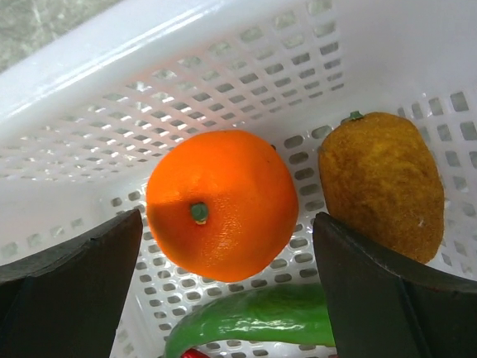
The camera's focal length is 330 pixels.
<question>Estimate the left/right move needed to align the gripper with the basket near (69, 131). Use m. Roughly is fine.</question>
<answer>Approximately 0.06 m left.</answer>
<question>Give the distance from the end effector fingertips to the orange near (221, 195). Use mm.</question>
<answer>roughly 21 mm</answer>
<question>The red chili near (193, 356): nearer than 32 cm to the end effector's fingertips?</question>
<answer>yep</answer>
